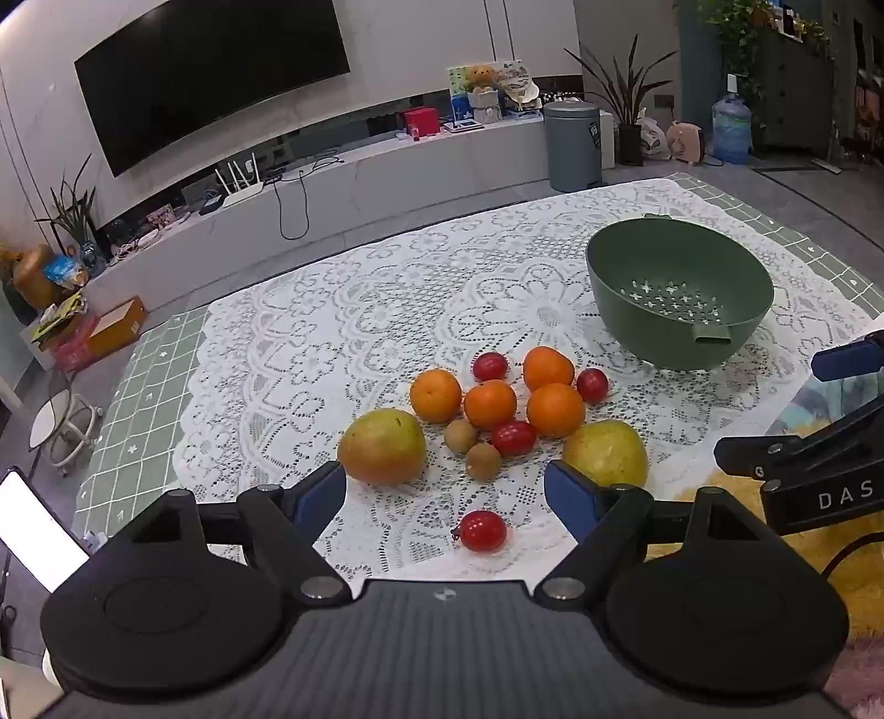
What is wider in real life, the green colander bowl @ (683, 295) or the stray cherry tomato @ (514, 438)? Format: JSON Answer: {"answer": "green colander bowl"}
If the robot picked up the stray cherry tomato @ (514, 438), would it need to carry it left or right to reach the green colander bowl @ (683, 295)? Format: JSON Answer: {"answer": "right"}
does moving the green colander bowl @ (683, 295) to the grey bin @ (572, 125) mean bringing it closer to the camera or farther from the camera? Format: JSON Answer: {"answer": "farther"}
If the robot picked up the grey bin @ (572, 125) and carried it over to the stray cherry tomato @ (514, 438), would it move up or down in the image? Format: JSON Answer: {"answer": "down"}
quick one: in the image, would the stray cherry tomato @ (514, 438) go down or up to get to the green colander bowl @ (683, 295)? Format: JSON Answer: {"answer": "up"}
